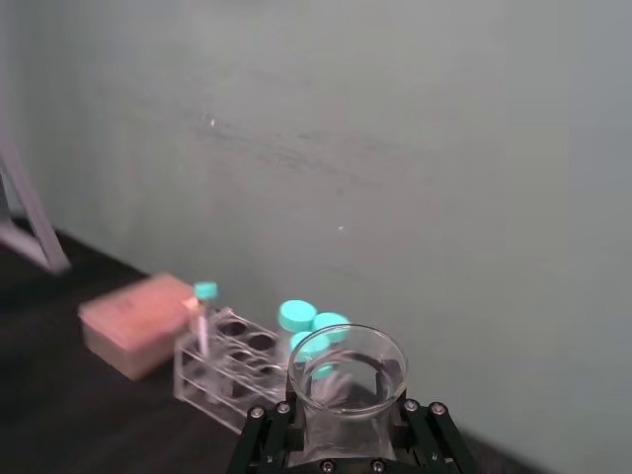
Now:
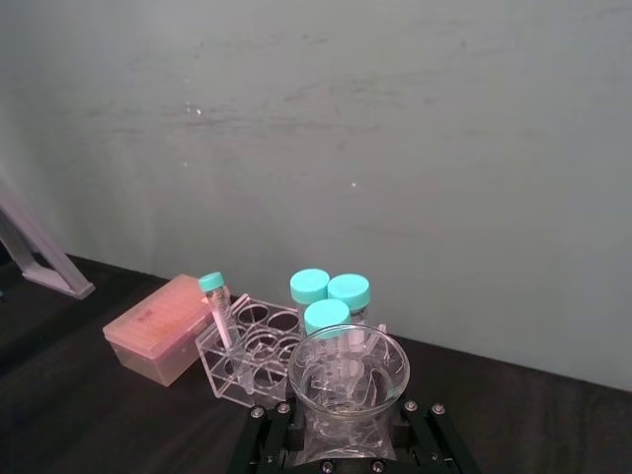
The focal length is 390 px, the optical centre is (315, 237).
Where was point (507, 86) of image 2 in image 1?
[491, 205]
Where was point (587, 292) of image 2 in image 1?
[496, 400]
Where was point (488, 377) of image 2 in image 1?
hidden
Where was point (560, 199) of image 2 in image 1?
[501, 314]
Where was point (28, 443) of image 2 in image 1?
out of view
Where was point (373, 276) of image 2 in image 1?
hidden
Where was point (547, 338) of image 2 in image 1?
hidden
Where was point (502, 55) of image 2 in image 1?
[495, 180]
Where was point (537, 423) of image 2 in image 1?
out of view
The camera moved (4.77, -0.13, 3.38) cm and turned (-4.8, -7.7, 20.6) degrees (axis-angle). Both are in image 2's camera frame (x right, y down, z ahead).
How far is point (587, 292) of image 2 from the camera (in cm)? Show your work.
In image 1: (496, 400)
Lens distortion: small
Corrected for the turn = (496, 400) rotated by (4.8, 7.7, -20.6) degrees = (602, 288)
Disparity in x = 602 - 587 = 15 px
Pixels from centre = 602 - 315 = 287 px
Depth = (focal length * move right - pixels from centre * move ahead) / disparity = (390 * 4.77 - 287 * 3.38) / 15 = (1860.3 - 970.06) / 15 = 890.24 / 15 = 59.3 cm
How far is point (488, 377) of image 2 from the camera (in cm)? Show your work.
In image 1: hidden, so can't triangulate
Depth: about 36.5 cm
